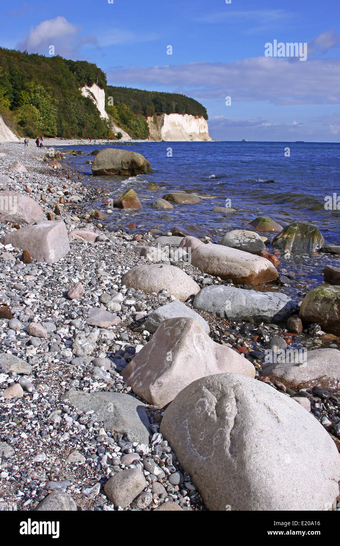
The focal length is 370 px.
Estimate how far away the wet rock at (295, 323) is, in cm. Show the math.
Edges: (295, 315), (295, 333)
Real size ≈ 27.7 cm
Size in pixels = 333 - 315 = 18 px
Distance from the camera = focal length · real size / size in pixels = 370 · 27.7 / 18 = 569.4 cm
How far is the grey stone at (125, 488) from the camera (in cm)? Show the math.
Edges: (141, 470), (110, 501)
Real size ≈ 28.1 cm
Size in pixels = √((141 - 110)² + (501 - 470)²) = 44 px
Distance from the camera = focal length · real size / size in pixels = 370 · 28.1 / 44 = 236.3 cm
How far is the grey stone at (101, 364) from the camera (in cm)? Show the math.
Edges: (92, 361), (110, 366)
Real size ≈ 20.0 cm
Size in pixels = √((110 - 92)² + (366 - 361)²) = 19 px
Distance from the camera = focal length · real size / size in pixels = 370 · 20.0 / 19 = 389.5 cm
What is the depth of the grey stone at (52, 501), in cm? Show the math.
Edges: (34, 508), (77, 507)
Real size ≈ 25.3 cm
Size in pixels = √((77 - 34)² + (508 - 507)²) = 43 px
Distance from the camera = focal length · real size / size in pixels = 370 · 25.3 / 43 = 217.7 cm
